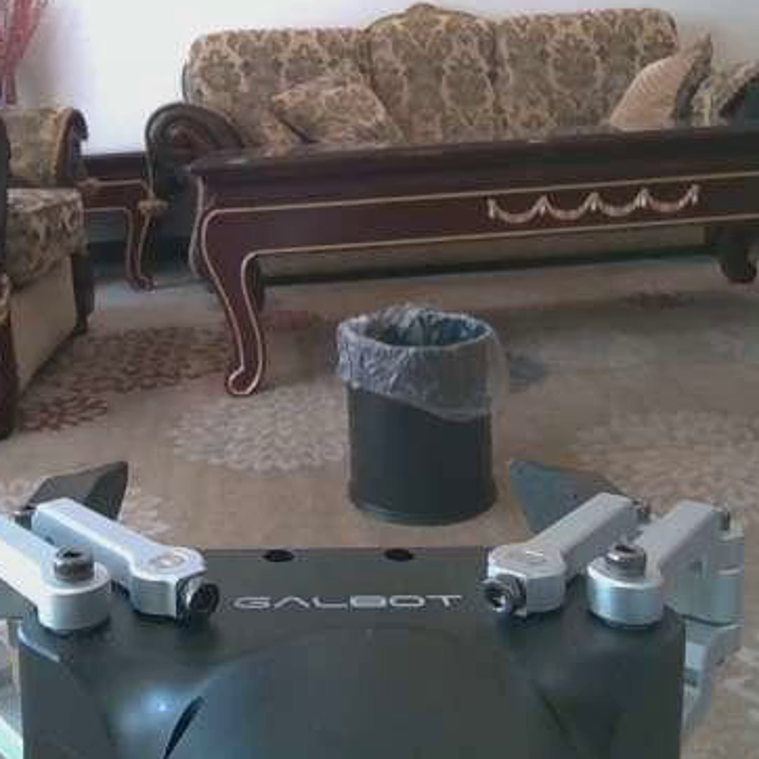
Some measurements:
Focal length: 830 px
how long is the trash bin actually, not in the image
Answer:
roughly 0.337 meters
